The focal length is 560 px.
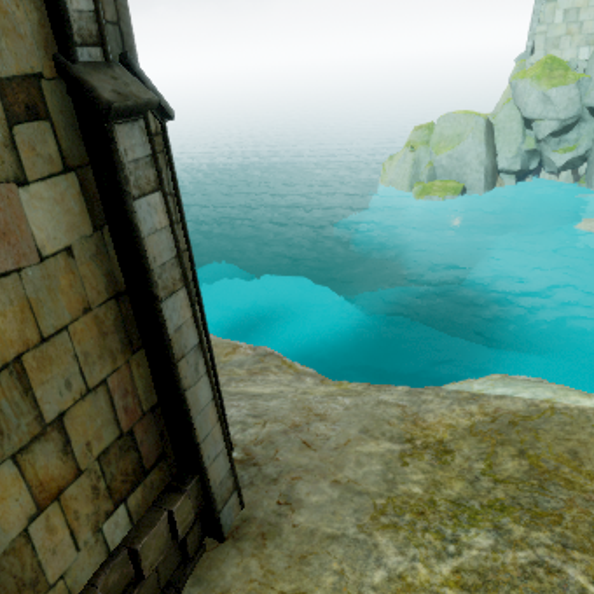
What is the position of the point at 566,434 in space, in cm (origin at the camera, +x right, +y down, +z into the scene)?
(459, 237, 961)

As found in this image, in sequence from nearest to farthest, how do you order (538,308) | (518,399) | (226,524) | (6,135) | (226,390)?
(6,135) → (226,524) → (518,399) → (226,390) → (538,308)

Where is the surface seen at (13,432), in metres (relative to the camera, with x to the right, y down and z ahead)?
(-2.59, 1.24, 4.93)

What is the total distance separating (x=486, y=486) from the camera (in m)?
8.70

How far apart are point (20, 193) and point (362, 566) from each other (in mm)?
6026

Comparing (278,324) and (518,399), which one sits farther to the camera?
(278,324)

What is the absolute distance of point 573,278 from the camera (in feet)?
96.4

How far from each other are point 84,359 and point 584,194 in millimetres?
42096

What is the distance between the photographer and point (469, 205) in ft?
144

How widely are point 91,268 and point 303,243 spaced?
60857 millimetres

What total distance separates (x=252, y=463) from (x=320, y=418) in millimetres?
2096

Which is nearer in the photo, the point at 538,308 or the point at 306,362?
the point at 306,362

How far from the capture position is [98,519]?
5925mm

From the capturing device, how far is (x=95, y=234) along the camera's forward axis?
5.98 m

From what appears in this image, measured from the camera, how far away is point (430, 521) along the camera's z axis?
790cm

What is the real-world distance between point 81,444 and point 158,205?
2.79m

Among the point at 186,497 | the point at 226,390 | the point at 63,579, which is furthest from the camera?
the point at 226,390

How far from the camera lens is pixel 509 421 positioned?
1022 centimetres

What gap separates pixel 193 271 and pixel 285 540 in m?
4.04

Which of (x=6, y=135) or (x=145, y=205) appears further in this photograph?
(x=145, y=205)

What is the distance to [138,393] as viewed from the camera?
6616 millimetres

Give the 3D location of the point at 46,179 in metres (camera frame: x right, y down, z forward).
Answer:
(-2.42, -1.12, 5.37)

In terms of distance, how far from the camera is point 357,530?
7771 millimetres
